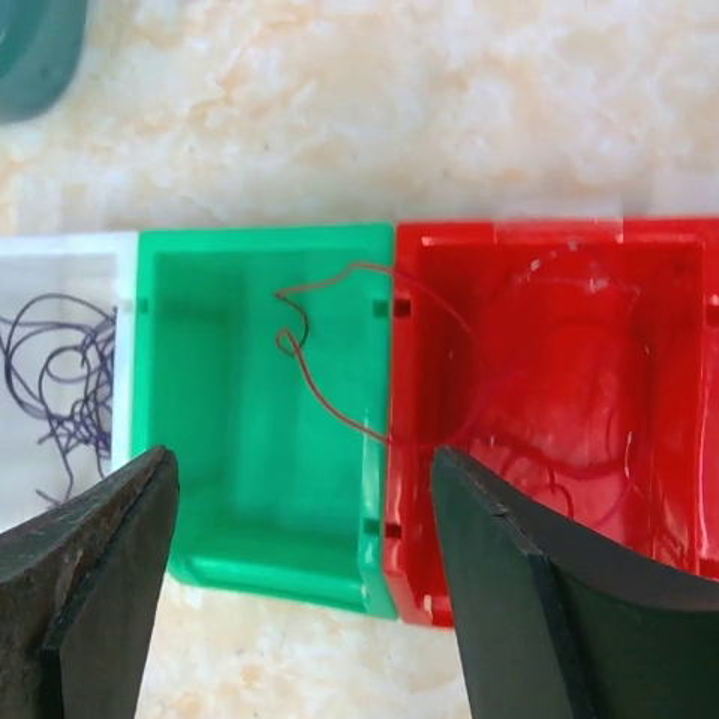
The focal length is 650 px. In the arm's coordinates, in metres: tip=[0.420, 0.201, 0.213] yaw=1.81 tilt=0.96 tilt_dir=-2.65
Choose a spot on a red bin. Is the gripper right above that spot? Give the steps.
Red bin: pixel (715, 390)
Where the gripper would land: (409, 430)
Error right in the picture ~ 0.109 m
Error up in the picture ~ 0.015 m
Picture right, in the arm's axes = (cos(yaw), sin(yaw)) = (cos(1.81), sin(1.81)) = (-0.237, 0.972)
Picture up, in the arm's axes = (-sin(yaw), cos(yaw)) = (-0.972, -0.237)
Move = error right * picture right + error up * picture up = 0.109 * (-0.237, 0.972) + 0.015 * (-0.972, -0.237) = (-0.040, 0.102) m
Target = tip + move = (0.420, 0.201) + (-0.040, 0.102) = (0.380, 0.303) m
Length of the move = sqrt((-0.040)**2 + 0.102**2) = 0.110 m
Lined up (within 0.02 m)? 0.110 >= 0.02, so no
